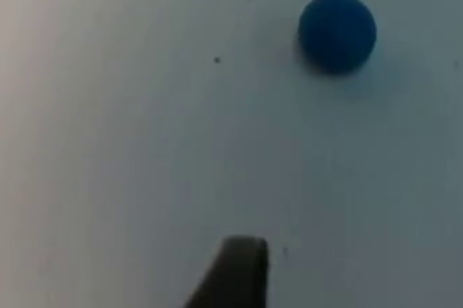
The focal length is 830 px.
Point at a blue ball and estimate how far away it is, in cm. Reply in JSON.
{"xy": [335, 28], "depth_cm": 43.5}
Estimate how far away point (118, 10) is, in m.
0.490
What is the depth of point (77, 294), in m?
0.402
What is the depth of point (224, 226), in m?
0.417
